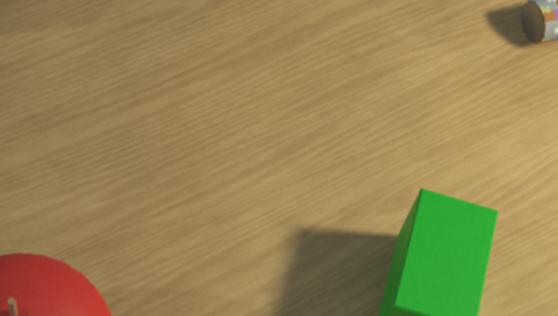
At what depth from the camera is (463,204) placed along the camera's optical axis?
0.433m

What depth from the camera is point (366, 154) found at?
488 mm

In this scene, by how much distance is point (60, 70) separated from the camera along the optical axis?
1.610 ft

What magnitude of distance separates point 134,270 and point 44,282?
77 millimetres

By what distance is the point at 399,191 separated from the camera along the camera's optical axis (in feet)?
1.577

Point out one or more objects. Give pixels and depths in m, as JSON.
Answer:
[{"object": "block", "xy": [436, 279], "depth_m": 0.414}]

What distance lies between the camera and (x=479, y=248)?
1.389ft

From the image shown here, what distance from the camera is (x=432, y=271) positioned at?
41.6 cm

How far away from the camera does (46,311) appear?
36.3 centimetres

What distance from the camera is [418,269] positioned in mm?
415

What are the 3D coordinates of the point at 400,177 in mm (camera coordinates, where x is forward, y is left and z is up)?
(484, -53, -9)

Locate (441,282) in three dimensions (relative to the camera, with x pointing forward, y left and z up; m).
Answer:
(0.414, -0.061, -0.047)
